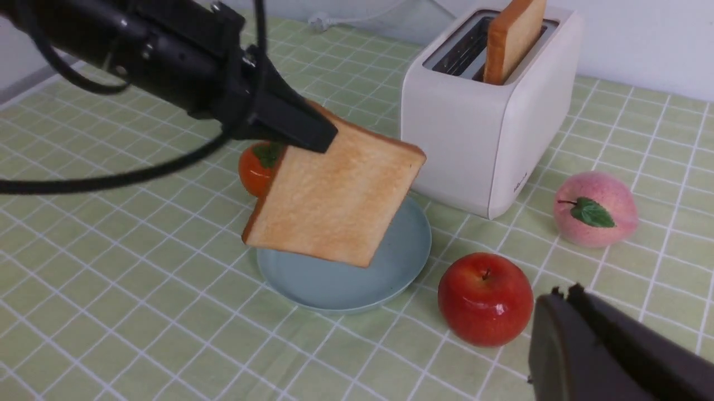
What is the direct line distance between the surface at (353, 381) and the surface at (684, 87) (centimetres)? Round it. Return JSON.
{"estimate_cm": 61}
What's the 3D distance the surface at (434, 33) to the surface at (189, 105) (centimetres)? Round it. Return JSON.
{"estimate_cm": 65}
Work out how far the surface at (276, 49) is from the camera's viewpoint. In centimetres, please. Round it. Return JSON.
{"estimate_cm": 92}
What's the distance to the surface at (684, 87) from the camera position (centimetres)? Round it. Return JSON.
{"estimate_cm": 70}
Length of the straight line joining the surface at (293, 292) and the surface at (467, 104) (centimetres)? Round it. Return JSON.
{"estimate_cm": 25}
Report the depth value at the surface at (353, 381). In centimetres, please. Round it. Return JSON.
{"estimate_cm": 45}
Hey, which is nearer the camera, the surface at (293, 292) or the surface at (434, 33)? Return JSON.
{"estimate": "surface at (293, 292)"}
